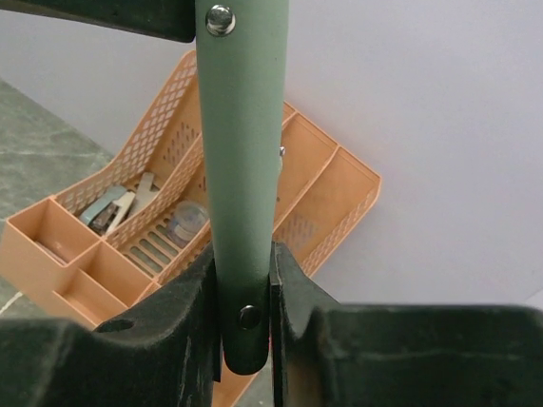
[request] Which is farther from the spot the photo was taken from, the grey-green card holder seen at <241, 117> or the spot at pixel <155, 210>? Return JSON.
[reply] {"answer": "spot at pixel <155, 210>"}
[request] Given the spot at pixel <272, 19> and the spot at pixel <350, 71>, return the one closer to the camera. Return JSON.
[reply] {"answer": "spot at pixel <272, 19>"}
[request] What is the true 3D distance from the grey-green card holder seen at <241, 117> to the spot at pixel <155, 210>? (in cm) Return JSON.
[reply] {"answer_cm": 56.0}
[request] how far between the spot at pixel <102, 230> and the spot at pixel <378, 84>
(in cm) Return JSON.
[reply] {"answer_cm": 44.8}
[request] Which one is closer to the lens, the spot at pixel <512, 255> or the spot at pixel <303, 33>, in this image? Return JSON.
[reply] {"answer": "spot at pixel <303, 33>"}
